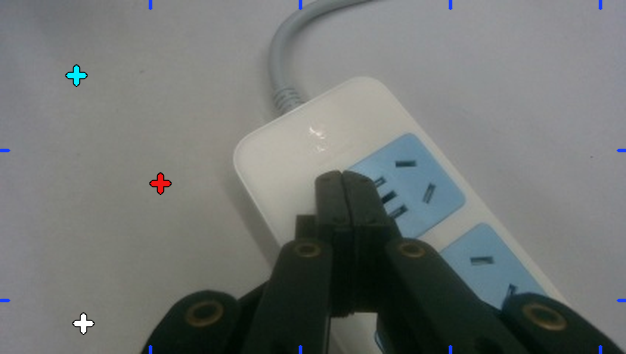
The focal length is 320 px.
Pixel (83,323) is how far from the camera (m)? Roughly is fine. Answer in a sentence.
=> Along the camera's viewing axis, pixel (83,323) is 0.13 metres out.
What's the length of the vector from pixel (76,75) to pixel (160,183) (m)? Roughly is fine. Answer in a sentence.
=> Measured in 3D, the distance from pixel (76,75) to pixel (160,183) is 0.08 metres.
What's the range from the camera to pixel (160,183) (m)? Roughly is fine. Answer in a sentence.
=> The distance between the lens and pixel (160,183) is 0.15 metres.
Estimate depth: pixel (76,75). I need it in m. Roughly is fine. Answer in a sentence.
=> Along the camera's viewing axis, pixel (76,75) is 0.17 metres out.
